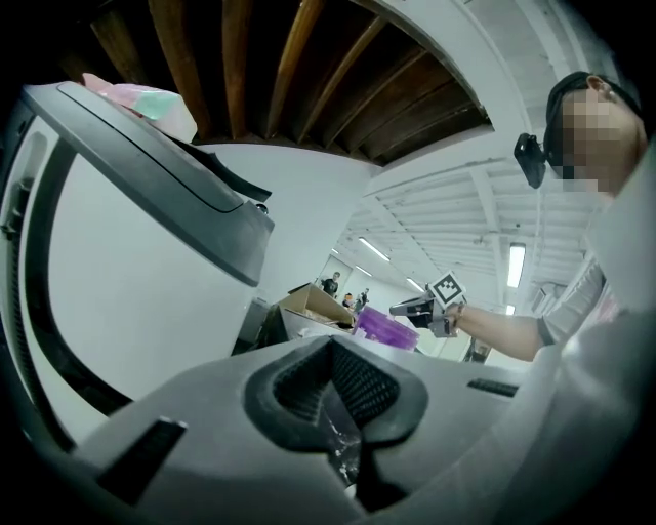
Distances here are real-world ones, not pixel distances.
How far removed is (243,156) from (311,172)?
0.62 meters

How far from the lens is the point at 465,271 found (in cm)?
267.9

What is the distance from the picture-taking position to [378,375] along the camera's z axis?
6.4 cm

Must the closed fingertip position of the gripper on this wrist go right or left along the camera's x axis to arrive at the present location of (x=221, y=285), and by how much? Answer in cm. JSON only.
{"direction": "left", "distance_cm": 12.8}

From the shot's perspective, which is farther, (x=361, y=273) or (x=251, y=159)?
(x=361, y=273)

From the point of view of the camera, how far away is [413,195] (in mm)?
1934

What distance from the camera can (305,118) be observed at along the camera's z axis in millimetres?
885

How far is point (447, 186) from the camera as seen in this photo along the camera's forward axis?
145.7 cm

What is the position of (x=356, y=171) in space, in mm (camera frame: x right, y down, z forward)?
(301, -976, 1552)

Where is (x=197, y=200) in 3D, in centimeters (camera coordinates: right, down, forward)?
(-13.3, -6.0, 12.2)

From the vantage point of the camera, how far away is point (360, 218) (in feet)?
11.20

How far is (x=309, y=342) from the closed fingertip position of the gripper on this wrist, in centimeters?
2.5

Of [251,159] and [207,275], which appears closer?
[207,275]

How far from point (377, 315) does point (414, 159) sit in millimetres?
1555

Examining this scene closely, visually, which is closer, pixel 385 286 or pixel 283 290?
pixel 283 290

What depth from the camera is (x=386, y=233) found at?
3309mm

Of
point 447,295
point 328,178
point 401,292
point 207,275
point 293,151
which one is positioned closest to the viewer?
point 207,275

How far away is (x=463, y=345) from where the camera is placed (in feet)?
10.95

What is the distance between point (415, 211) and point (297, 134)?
79.05 inches

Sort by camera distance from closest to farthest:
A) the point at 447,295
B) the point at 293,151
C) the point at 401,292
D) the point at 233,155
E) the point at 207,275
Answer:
the point at 207,275, the point at 447,295, the point at 233,155, the point at 293,151, the point at 401,292

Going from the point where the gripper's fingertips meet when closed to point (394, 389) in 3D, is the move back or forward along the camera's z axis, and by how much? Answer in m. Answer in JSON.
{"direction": "back", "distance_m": 0.057}

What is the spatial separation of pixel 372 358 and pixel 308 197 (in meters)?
1.47

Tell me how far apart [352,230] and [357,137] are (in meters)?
2.99

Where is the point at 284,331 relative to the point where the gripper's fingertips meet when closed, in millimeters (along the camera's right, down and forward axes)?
(-123, 133, 262)

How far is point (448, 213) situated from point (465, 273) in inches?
73.79

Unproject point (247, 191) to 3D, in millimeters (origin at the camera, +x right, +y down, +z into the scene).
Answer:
(-182, -155, 307)

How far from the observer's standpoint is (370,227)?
347.3 centimetres
